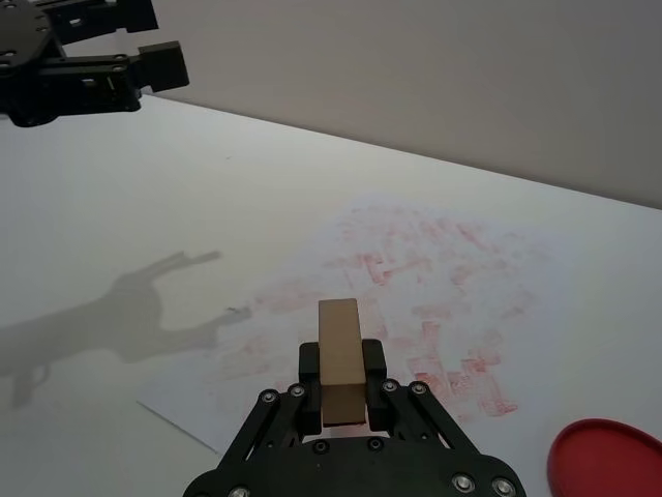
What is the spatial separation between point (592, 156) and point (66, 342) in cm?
48.3

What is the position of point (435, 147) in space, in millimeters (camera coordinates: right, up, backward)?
(131, 124, -499)

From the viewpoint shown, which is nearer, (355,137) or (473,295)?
(473,295)

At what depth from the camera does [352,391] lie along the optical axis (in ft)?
0.51

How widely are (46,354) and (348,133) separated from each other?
1.422 ft

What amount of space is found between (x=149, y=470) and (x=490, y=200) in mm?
368

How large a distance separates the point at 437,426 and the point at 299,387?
0.05 metres

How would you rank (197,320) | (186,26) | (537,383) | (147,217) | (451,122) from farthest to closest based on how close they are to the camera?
(186,26), (451,122), (147,217), (197,320), (537,383)

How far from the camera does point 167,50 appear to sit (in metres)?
0.18

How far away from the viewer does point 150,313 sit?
0.29 meters

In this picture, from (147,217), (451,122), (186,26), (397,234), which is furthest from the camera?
(186,26)

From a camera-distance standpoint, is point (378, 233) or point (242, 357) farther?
point (378, 233)

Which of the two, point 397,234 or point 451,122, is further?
point 451,122

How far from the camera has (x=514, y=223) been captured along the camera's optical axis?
14.94 inches

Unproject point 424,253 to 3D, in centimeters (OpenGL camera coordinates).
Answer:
(8.1, -0.4, -34.5)

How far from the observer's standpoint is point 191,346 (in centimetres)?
26.3

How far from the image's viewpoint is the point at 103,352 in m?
0.26

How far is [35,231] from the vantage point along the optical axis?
1.236ft

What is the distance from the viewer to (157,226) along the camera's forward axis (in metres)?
0.38

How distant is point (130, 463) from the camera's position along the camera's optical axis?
0.659ft

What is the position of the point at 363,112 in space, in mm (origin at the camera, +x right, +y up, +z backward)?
(45, 179, -534)

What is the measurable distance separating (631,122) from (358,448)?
0.41 metres

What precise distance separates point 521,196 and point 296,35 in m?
0.35
